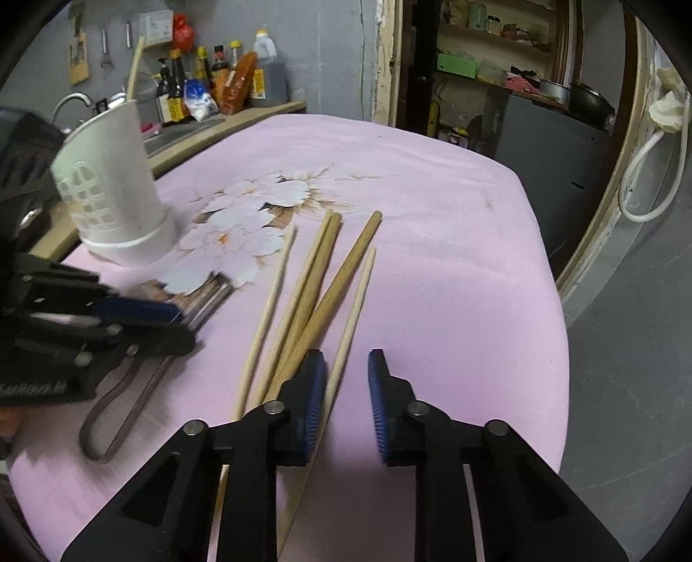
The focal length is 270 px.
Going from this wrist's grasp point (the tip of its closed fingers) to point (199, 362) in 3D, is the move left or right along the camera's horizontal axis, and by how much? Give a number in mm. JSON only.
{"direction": "left", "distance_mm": 78}

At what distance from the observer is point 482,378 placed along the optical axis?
0.373 feet

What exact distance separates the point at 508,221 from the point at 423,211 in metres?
0.085

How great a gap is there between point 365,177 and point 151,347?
0.240 metres

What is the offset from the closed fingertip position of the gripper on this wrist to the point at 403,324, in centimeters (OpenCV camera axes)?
(3.1, -1.7, 0.8)

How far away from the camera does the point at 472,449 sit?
0.199 ft

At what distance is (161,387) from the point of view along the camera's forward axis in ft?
0.363

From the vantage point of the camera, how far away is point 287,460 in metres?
0.063

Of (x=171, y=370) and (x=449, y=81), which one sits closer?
(x=171, y=370)

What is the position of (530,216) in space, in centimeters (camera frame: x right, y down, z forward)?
(19.7, -7.6, 22.4)

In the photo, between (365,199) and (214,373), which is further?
(365,199)

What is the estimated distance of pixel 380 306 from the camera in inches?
5.77

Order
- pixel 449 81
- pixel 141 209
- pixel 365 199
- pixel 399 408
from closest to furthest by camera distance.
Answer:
pixel 399 408, pixel 141 209, pixel 365 199, pixel 449 81

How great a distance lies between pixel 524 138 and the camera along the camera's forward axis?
68.7 centimetres

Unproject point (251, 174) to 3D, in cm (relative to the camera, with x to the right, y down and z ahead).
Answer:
(-10.2, -12.8, 26.7)

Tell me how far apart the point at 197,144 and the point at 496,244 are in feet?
1.688

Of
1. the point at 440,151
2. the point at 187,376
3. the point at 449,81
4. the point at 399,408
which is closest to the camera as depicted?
the point at 399,408

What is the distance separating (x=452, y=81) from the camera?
1.278m

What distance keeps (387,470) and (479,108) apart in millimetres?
1998

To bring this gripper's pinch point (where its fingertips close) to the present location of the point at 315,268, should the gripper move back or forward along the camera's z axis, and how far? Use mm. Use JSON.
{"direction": "forward", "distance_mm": 35}

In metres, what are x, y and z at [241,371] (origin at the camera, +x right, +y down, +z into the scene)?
(-0.051, 0.041, 0.122)

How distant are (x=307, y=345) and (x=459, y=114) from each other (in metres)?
1.946

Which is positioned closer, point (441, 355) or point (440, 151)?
point (441, 355)

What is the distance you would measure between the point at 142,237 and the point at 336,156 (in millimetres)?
230

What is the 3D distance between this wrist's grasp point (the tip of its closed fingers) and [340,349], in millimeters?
7

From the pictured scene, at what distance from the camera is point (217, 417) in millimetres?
105

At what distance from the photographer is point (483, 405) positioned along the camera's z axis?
105mm
